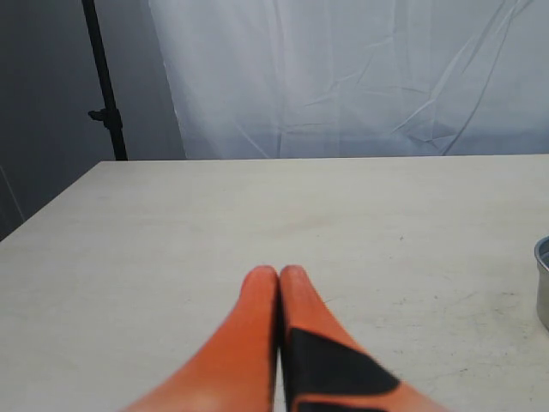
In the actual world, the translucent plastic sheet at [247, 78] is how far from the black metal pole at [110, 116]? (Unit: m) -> 0.258 m
